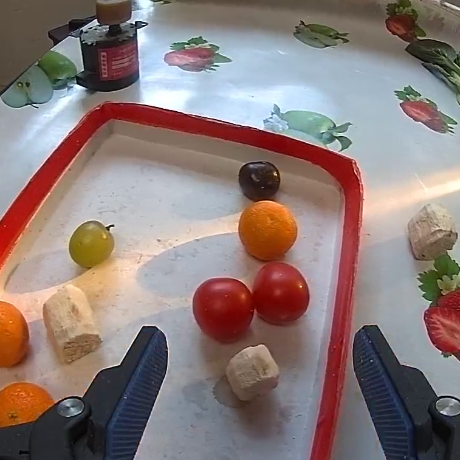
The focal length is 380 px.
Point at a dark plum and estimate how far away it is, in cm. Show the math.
Location: (258, 179)
Opposite edges: (238, 181), (280, 181)
Size in pixels = 280 - 238 = 42 px
True size ~ 2.8 cm
Distance from the camera = focal length * true size / size in pixels = 380 * 2.8 / 42 = 25.3 cm
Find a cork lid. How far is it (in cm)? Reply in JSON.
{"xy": [113, 10], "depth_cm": 27.0}
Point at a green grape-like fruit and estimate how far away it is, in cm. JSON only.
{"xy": [91, 243], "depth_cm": 19.8}
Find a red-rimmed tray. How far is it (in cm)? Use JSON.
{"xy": [342, 299], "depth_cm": 20.0}
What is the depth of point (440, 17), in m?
0.50
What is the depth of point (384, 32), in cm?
51.1
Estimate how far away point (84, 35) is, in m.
0.29
